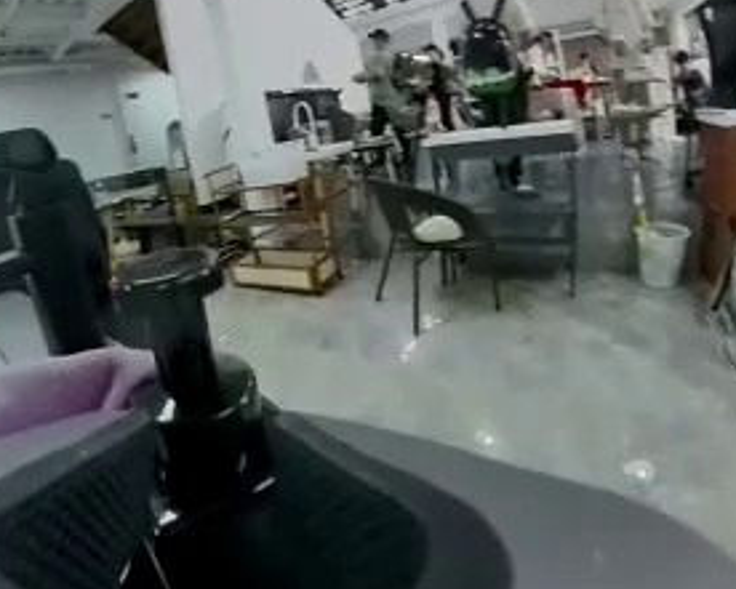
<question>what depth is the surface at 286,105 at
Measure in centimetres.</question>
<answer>310.8 cm</answer>
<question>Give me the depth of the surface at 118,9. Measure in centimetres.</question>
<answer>298.8 cm</answer>
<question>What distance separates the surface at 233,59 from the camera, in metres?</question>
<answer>2.537 m</answer>
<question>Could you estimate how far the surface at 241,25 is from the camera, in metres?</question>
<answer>2.541 m</answer>
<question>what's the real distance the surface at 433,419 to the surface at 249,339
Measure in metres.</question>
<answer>0.967 m</answer>
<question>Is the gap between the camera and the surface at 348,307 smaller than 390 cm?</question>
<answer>yep</answer>
